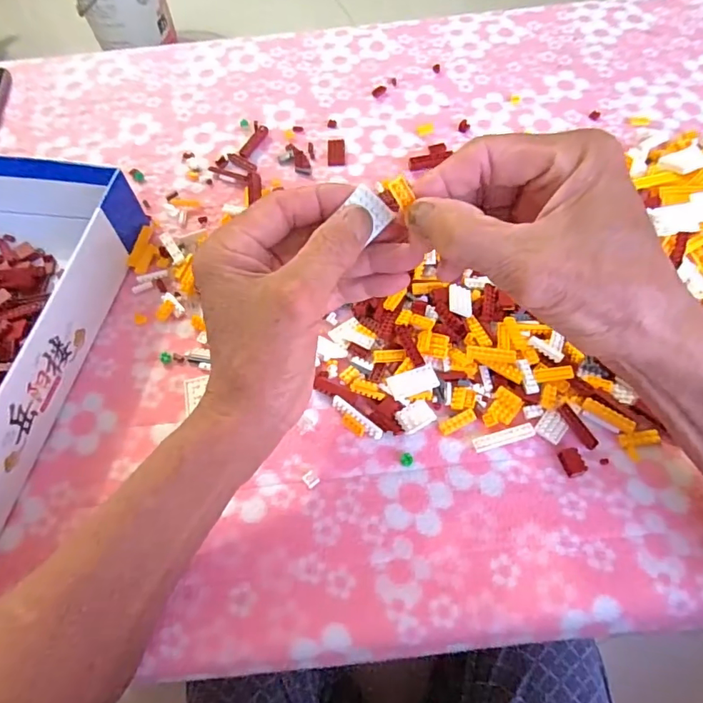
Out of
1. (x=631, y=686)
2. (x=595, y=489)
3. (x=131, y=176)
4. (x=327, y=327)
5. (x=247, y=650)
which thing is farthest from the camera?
(x=631, y=686)

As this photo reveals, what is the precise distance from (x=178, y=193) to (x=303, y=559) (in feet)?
1.104

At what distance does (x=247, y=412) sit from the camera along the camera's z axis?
0.222m

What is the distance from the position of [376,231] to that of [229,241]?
0.076 metres

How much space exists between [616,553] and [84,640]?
0.275 metres

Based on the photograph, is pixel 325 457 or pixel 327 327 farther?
pixel 327 327

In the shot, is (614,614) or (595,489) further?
(595,489)

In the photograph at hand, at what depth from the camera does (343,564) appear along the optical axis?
27.5 centimetres

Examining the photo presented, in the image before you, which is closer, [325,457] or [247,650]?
[247,650]

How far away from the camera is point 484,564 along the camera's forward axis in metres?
0.271

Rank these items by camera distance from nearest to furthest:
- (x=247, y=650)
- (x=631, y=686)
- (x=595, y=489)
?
(x=247, y=650) → (x=595, y=489) → (x=631, y=686)

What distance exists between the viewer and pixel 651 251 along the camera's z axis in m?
0.196

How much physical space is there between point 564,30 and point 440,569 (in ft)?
1.905

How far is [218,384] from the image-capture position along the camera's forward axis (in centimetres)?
22.9

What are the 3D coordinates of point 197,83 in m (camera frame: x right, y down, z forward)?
(-0.168, -0.291, 0.524)

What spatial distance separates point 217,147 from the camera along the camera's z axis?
470 mm

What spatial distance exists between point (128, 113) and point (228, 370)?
414 millimetres

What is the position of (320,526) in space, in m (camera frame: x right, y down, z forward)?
(-0.018, 0.104, 0.286)

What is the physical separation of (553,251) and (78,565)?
0.249 meters

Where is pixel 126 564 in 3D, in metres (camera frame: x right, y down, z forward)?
(-0.103, 0.098, 0.221)

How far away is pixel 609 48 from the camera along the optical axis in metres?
0.521

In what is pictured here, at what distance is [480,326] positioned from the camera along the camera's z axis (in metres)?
0.337

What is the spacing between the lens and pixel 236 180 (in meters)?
0.438
